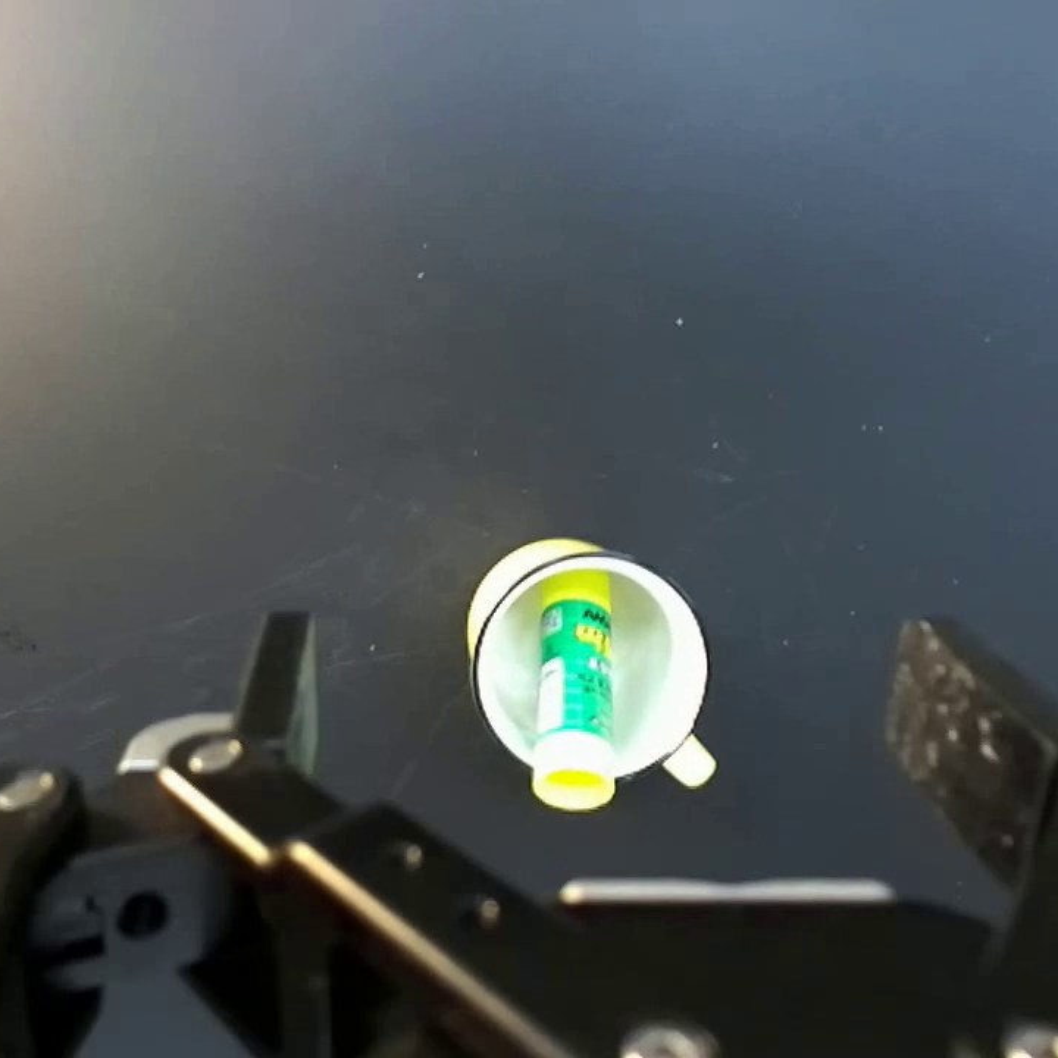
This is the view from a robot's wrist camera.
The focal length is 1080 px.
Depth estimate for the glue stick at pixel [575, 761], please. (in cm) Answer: approximately 40.3 cm
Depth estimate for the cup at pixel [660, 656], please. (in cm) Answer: approximately 45.0 cm
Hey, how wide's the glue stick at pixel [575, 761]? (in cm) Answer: approximately 2.8 cm
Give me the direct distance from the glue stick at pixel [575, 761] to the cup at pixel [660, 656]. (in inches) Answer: approximately 2.8 in
